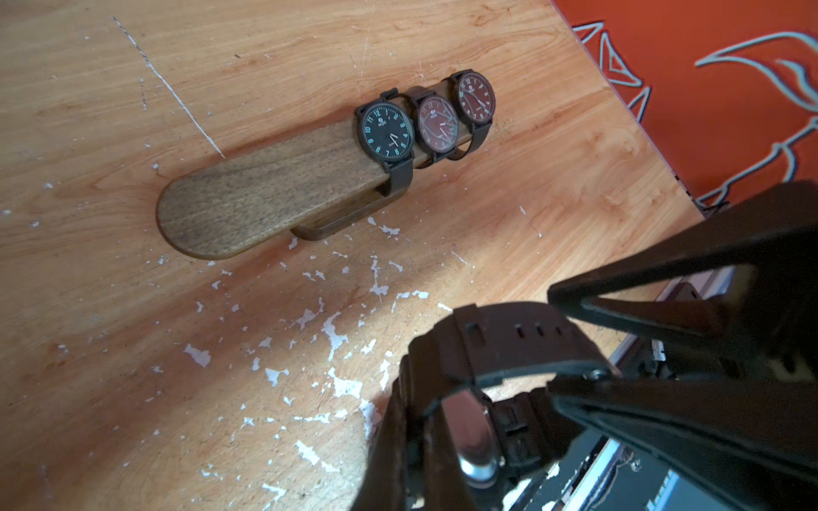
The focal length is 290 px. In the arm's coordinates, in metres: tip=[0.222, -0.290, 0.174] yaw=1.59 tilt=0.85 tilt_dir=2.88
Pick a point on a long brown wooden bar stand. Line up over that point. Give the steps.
Long brown wooden bar stand: pixel (265, 195)
Where the gripper would land: (356, 375)
Offset right in the image: about -0.071 m
Offset up in the image: about 0.102 m
Image right, in the arm's axes = (cos(yaw), sin(yaw)) = (cos(1.59), sin(1.59)) = (-0.019, 1.000)
Image up, in the arm's axes = (-sin(yaw), cos(yaw)) = (-1.000, -0.019)
Move = offset right * image right + offset up * image up = -0.071 * (-0.019, 1.000) + 0.102 * (-1.000, -0.019) = (-0.101, -0.073) m
New position = tip + move = (0.222, -0.290) + (-0.101, -0.073) = (0.121, -0.363) m
Length of the move = sqrt((-0.101)^2 + (-0.073)^2) = 0.125 m
Lined up before the move (within 0.02 m)? 0.125 >= 0.02, so no
